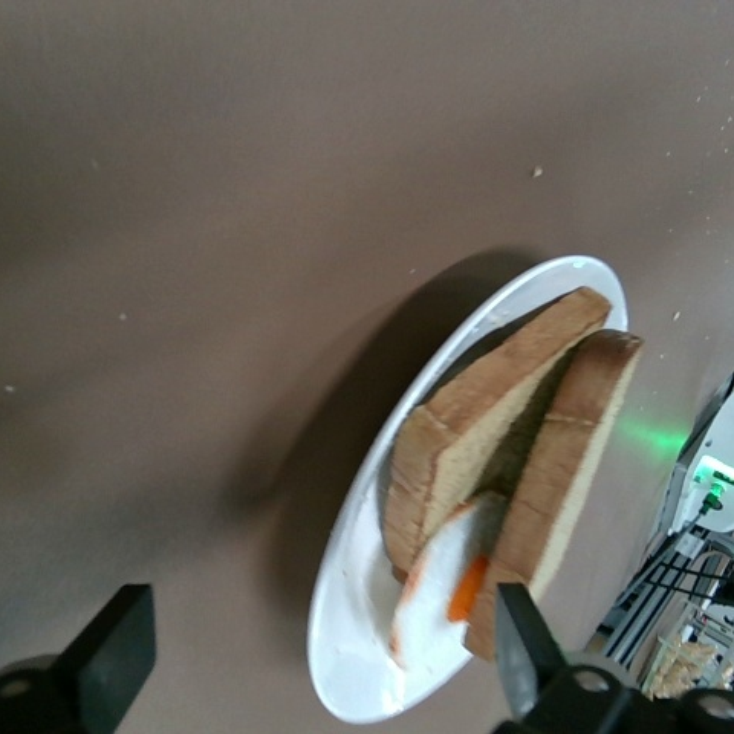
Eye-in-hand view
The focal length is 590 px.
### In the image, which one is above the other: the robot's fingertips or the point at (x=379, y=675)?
The robot's fingertips

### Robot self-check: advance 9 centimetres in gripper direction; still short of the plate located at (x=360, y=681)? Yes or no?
No

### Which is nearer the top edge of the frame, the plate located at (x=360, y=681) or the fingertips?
The fingertips

